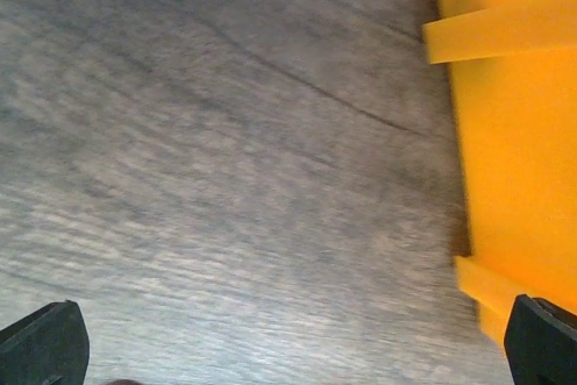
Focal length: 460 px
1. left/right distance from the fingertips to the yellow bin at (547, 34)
64 mm to the right
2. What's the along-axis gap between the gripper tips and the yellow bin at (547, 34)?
46 mm
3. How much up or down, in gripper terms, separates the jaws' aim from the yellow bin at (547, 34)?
52 mm up
